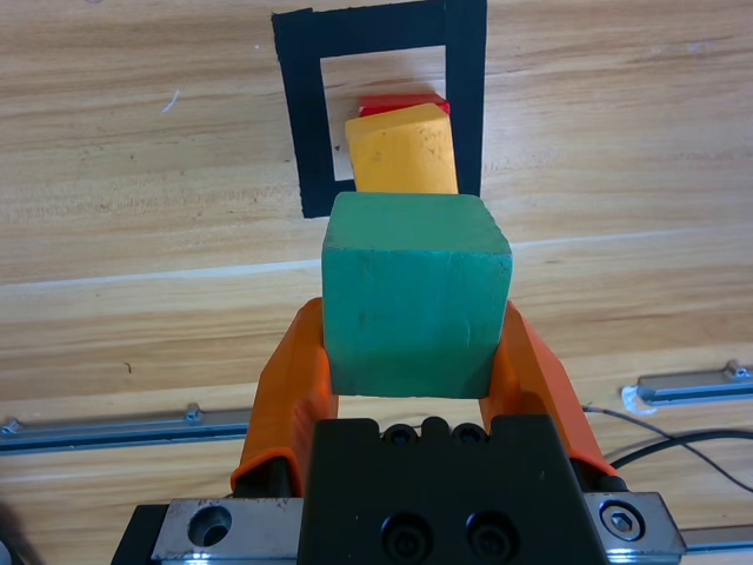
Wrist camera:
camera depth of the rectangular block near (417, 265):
10 centimeters.
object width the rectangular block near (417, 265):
4 centimeters.
